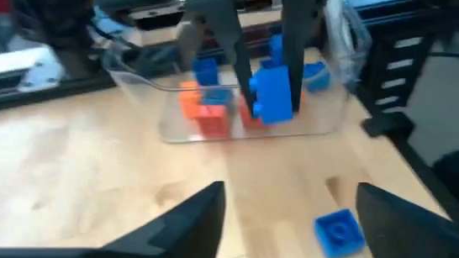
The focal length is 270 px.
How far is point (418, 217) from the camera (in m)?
0.074
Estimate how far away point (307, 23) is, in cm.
16.7
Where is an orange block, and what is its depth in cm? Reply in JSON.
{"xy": [212, 118], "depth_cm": 30.9}
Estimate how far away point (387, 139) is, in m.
0.312
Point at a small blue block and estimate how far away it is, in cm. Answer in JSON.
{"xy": [317, 76], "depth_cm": 37.6}
